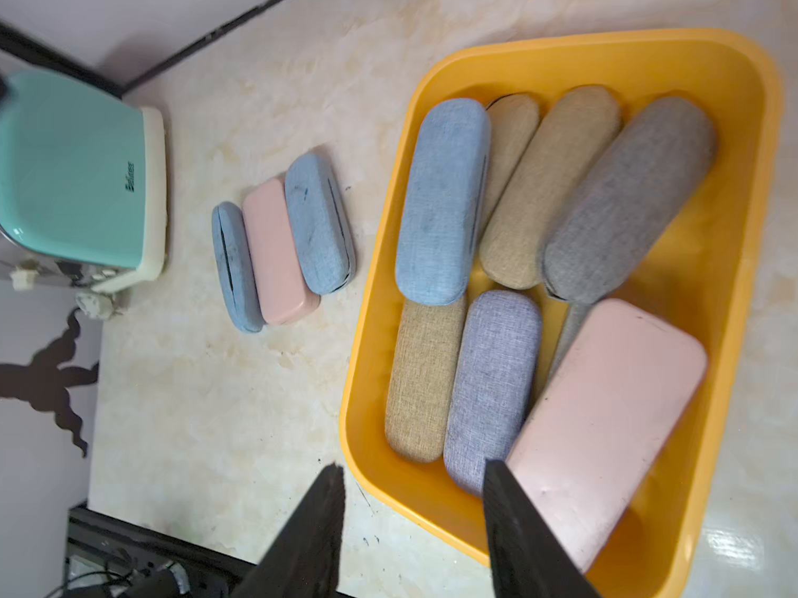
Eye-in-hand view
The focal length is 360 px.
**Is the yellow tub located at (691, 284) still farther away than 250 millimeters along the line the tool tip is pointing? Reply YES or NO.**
NO

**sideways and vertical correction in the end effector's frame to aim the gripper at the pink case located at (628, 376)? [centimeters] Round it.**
right: 14 centimeters; down: 6 centimeters

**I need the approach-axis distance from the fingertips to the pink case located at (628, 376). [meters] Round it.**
0.12 meters

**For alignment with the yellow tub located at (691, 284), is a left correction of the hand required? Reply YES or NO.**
NO

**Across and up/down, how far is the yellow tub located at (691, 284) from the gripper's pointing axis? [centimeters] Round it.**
right: 20 centimeters; down: 3 centimeters

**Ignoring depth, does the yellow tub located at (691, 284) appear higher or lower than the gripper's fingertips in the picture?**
higher

